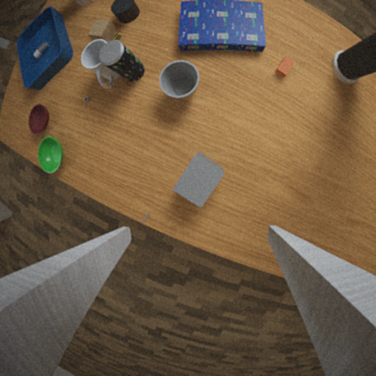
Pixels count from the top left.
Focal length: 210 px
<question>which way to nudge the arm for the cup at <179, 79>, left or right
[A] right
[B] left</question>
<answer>[B] left</answer>
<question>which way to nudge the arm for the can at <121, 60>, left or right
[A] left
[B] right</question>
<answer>[A] left</answer>
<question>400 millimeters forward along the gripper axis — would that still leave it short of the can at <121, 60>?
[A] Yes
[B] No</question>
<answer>[B] No</answer>
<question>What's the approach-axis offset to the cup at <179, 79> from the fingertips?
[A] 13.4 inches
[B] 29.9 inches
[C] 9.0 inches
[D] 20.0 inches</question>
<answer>[A] 13.4 inches</answer>
